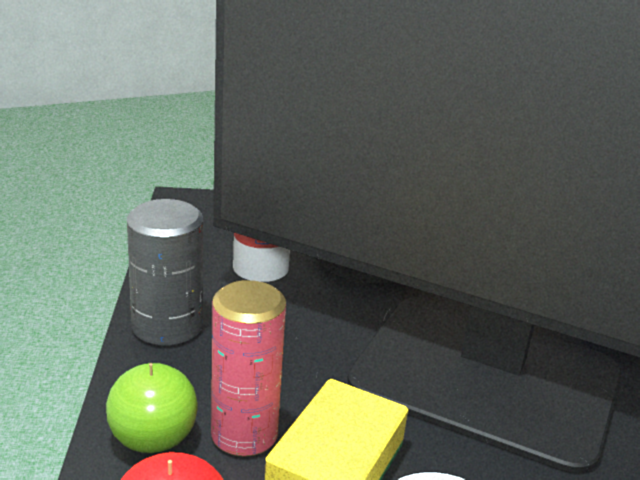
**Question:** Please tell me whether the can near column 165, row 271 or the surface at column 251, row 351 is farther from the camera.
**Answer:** The can near column 165, row 271

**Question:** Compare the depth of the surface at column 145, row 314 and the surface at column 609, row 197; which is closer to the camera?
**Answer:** The surface at column 609, row 197

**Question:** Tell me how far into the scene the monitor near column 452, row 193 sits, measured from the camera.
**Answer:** About 69.3 cm

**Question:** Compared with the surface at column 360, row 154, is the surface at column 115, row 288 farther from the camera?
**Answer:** Yes

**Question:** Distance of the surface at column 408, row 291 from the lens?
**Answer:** About 88.0 cm

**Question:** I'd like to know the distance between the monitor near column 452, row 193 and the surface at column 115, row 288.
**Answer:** About 156.1 cm

